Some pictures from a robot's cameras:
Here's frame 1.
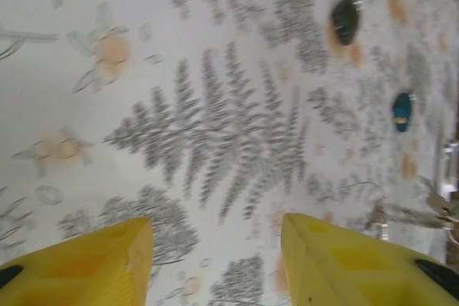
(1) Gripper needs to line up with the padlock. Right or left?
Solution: Right.
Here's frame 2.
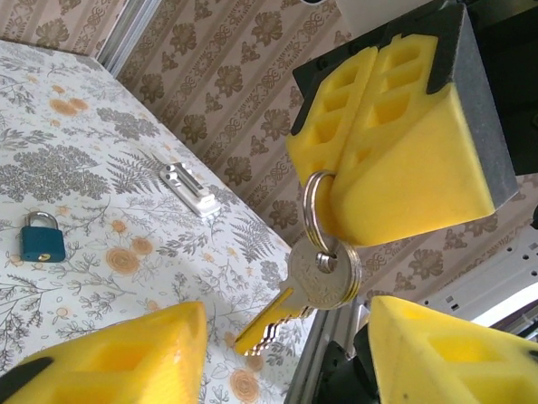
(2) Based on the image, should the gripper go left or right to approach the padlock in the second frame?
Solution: Left.
